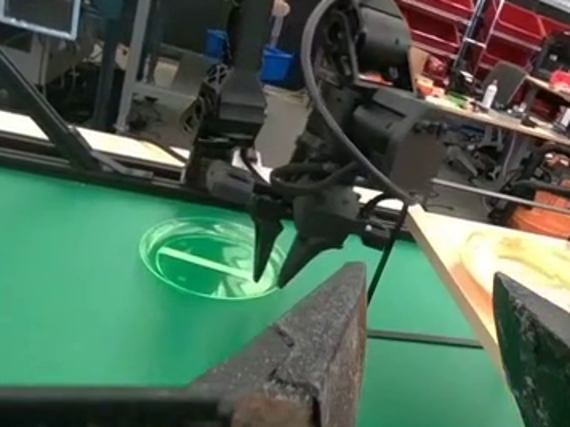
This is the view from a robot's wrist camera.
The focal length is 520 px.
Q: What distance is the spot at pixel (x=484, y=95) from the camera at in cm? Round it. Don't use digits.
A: Three hundred twenty-four centimetres
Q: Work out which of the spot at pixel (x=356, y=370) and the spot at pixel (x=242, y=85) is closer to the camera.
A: The spot at pixel (x=356, y=370)
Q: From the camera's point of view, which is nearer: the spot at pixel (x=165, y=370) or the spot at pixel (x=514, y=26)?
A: The spot at pixel (x=165, y=370)
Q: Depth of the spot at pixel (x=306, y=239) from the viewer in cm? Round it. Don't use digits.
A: Fifty centimetres
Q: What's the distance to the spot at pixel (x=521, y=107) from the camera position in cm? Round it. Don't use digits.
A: Three hundred thirty centimetres
